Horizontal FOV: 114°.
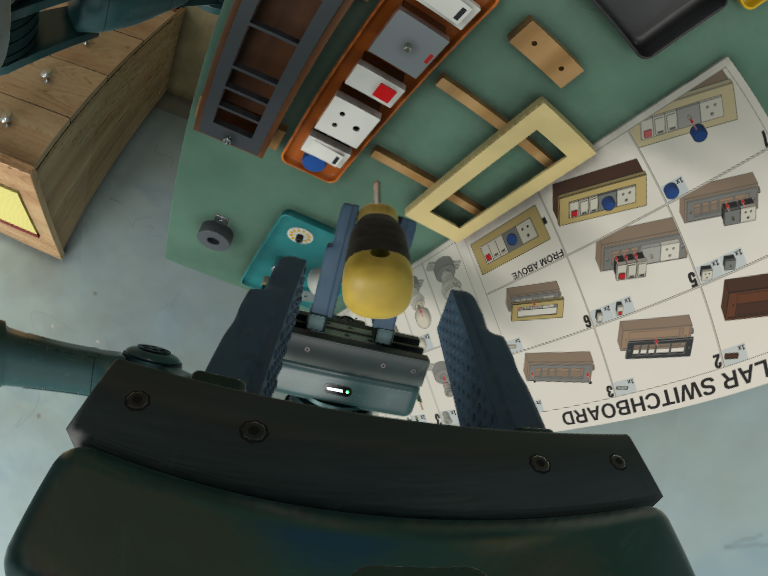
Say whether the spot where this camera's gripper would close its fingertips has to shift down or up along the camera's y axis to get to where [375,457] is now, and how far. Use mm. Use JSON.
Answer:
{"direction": "down", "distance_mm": 24}

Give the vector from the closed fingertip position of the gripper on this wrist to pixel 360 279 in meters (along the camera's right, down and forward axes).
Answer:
(-0.006, -0.007, 0.009)

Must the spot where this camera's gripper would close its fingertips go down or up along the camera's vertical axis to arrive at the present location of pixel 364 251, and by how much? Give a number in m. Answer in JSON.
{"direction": "up", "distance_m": 0.019}

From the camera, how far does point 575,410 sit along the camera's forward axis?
42.2 centimetres

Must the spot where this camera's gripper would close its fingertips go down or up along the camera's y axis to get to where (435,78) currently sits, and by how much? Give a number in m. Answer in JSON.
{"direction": "up", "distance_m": 0.204}

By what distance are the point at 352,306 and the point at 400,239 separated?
44 mm

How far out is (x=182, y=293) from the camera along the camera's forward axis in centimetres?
102.9

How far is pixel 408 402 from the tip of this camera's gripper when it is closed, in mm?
130

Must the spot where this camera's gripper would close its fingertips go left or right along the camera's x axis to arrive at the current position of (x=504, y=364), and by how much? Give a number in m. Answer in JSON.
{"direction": "right", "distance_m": 0.040}

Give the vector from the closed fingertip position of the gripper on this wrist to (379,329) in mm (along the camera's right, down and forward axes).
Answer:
(1, 24, 102)

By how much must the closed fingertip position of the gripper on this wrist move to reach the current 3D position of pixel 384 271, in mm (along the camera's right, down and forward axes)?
(4, -10, 8)

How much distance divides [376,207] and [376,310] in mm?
90

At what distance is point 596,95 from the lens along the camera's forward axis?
311mm

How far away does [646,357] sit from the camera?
13.59 inches

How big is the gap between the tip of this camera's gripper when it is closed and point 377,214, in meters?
0.083

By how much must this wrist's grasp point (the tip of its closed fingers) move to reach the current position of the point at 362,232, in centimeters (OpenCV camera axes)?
(-0.7, -3.1, 3.8)

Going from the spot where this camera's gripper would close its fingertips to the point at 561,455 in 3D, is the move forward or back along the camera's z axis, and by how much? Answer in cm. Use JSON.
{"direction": "back", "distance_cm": 8.8}

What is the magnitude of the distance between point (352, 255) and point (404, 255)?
0.077 ft

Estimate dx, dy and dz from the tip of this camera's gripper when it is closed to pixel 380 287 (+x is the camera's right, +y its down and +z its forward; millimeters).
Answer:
(2, -3, 9)

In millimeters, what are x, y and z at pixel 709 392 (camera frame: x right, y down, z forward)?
(333, 107, 287)
